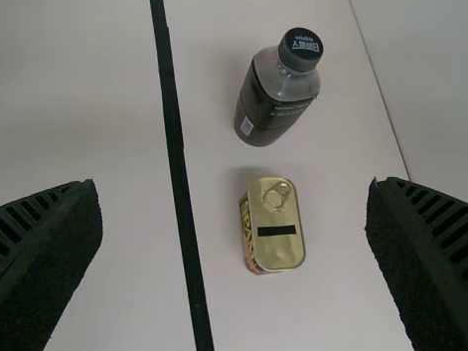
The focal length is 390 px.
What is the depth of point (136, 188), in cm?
43.0
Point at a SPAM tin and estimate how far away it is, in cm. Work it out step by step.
Location: (268, 207)
Endpoints: (264, 177), (277, 272)
Span in pixels = √((277 - 264)² + (272 - 177)²) = 96 px
True span ≈ 10.0 cm
Depth = focal length × true span / span in pixels = 390 × 10.0 / 96 = 40.6 cm
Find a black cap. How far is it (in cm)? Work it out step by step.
Location: (299, 46)
Endpoints: (281, 40), (319, 59)
Span in pixels = √((319 - 281)² + (59 - 40)²) = 42 px
True span ≈ 3.9 cm
Depth = focal length × true span / span in pixels = 390 × 3.9 / 42 = 36.2 cm
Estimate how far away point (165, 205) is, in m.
0.43
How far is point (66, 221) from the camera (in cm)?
9.4
